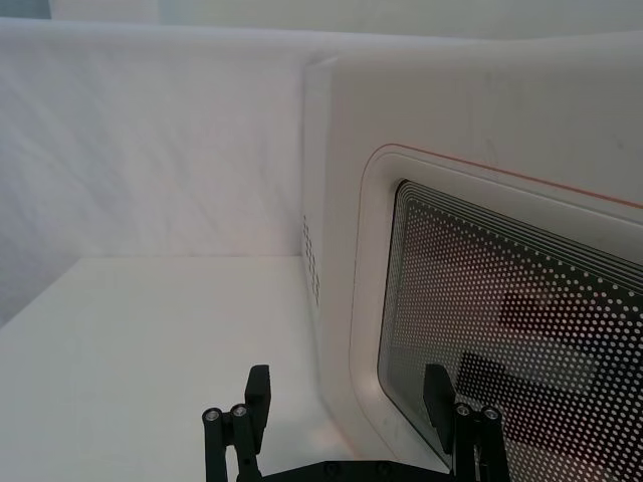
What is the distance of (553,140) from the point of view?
0.116 metres

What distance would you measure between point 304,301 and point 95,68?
0.363m

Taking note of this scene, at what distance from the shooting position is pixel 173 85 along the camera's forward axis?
472 millimetres

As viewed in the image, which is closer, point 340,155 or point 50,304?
point 340,155

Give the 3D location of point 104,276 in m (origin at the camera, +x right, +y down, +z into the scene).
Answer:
(-0.272, 0.044, 0.490)

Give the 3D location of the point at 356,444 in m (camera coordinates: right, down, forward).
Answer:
(0.022, 0.141, 0.274)

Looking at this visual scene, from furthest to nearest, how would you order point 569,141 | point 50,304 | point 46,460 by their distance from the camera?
point 50,304 > point 46,460 > point 569,141

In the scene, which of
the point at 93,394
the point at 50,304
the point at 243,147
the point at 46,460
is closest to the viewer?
the point at 46,460

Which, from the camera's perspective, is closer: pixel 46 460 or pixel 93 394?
pixel 46 460

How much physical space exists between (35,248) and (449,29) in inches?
26.27

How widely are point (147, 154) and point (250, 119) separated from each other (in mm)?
139

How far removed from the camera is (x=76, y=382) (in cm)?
32.9

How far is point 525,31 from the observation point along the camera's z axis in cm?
60.8

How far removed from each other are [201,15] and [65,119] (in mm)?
217

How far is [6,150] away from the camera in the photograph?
48.6 cm

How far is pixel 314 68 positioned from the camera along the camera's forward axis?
1.408 feet

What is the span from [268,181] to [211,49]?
16.9cm

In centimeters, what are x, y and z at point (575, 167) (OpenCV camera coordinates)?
(7.0, -2.1, 11.1)

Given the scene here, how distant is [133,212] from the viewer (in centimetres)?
53.0

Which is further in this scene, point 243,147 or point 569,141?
point 243,147

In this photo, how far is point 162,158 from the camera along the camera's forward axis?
1.656 ft

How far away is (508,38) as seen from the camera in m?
0.607

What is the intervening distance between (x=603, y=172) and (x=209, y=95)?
459 millimetres
